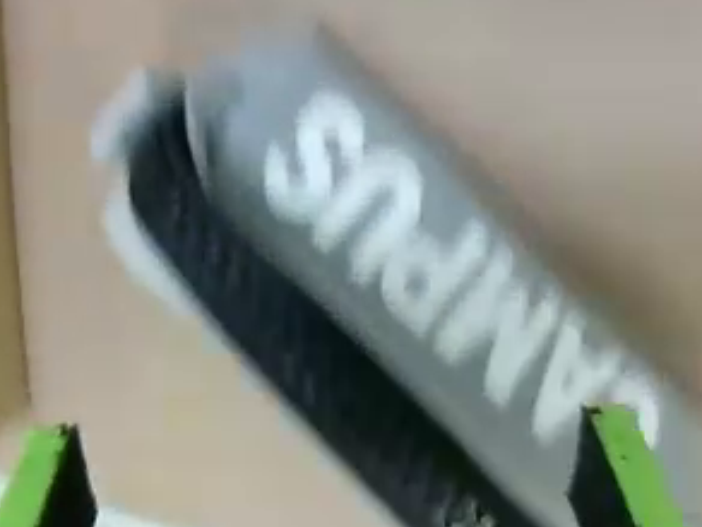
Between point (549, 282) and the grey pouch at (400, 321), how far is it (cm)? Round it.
5 centimetres.
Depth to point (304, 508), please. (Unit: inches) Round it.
14 inches.
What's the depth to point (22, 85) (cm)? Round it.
33 centimetres.
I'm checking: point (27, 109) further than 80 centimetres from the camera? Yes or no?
No.
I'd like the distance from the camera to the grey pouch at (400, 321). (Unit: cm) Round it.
26 centimetres.
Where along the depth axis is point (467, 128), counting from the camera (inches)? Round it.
11 inches.
